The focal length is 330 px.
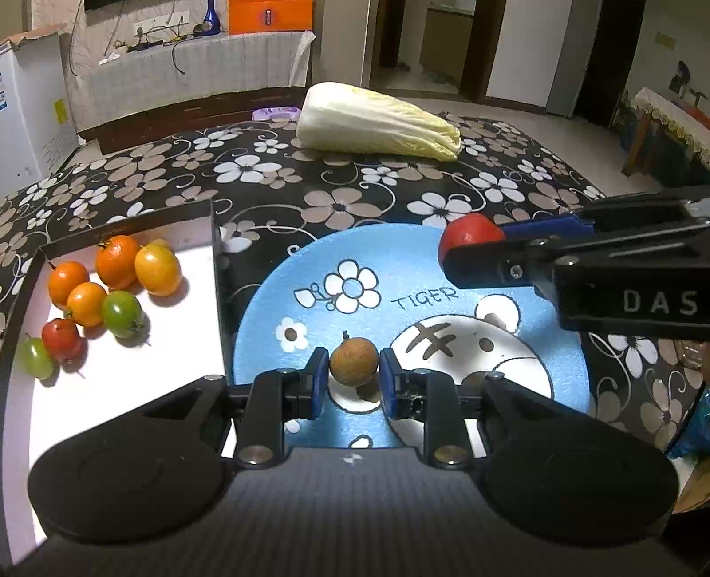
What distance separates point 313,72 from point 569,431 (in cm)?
220.3

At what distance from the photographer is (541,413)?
6.9 centimetres

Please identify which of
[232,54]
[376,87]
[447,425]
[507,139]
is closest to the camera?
[447,425]

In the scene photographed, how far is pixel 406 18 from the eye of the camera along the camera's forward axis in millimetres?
2541

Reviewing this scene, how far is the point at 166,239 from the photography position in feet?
0.774

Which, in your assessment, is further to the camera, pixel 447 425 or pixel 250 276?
pixel 250 276

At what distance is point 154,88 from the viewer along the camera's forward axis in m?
1.210

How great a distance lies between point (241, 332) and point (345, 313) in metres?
0.074

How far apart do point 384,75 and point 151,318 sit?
3.045m

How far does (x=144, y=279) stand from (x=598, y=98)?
4393 millimetres

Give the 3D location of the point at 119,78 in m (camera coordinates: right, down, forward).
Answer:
(-1.145, -0.975, 1.082)

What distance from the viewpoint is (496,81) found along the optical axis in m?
2.184

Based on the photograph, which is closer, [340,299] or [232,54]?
[340,299]

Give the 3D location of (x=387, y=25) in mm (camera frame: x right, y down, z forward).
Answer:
(312, -2431, 2496)

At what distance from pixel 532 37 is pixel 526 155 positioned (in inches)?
101.55

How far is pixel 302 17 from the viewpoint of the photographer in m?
1.210

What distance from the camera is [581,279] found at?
7.1cm

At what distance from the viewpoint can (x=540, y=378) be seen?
0.183m

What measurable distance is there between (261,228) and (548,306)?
23.7 cm

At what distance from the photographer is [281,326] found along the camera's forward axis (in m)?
0.192

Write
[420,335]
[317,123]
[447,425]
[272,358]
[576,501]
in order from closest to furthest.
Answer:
[576,501], [447,425], [272,358], [420,335], [317,123]

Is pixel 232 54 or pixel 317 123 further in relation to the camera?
pixel 232 54

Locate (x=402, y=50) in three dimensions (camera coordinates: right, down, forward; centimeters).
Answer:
(49.0, -234.9, 280.7)
